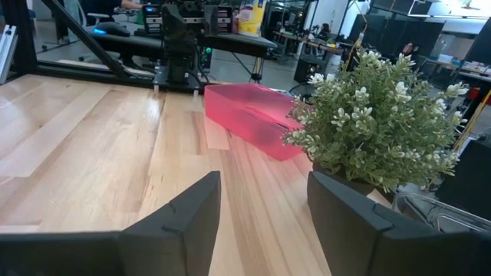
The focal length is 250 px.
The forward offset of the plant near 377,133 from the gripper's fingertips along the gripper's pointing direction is 12 centimeters.
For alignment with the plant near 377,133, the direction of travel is right.
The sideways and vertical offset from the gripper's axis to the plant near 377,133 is 12 centimeters right and 2 centimeters down.
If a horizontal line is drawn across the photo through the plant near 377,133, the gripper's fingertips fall below it.
